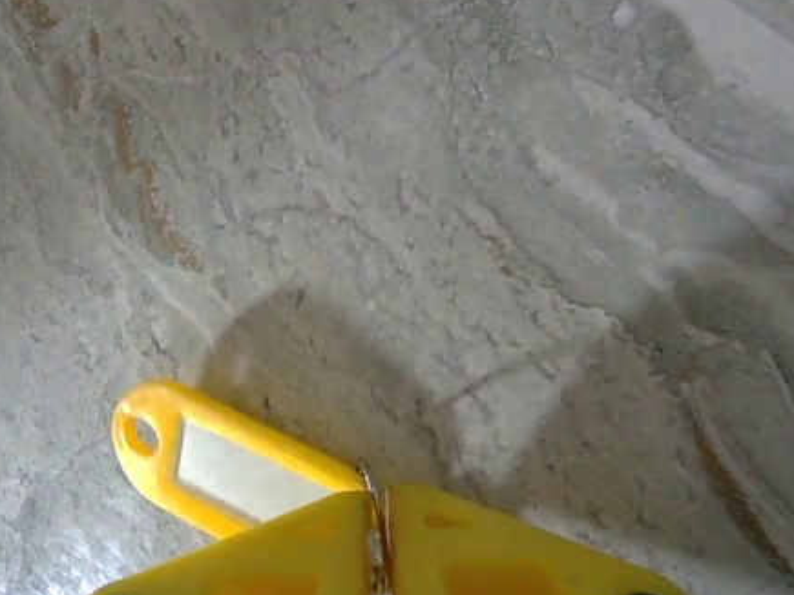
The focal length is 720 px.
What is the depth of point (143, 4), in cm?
11.9
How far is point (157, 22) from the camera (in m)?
0.118
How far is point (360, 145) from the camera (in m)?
0.102
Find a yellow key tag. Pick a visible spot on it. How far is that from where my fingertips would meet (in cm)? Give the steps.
Where the fingertips would meet: at (381, 522), depth ≈ 9.3 cm
Yellow key tag: at (225, 468), depth ≈ 11.1 cm
Ahead = object depth - fingertip depth = 11.1 - 9.3 = 1.8 cm
Right of the fingertips ≈ -2.4 cm
Down from the fingertips ≈ -0.2 cm
Straight-line distance = √(ahead² + right² + down²) = √(1.8² + (-2.4)² + (-0.2)²) = 3.0 cm
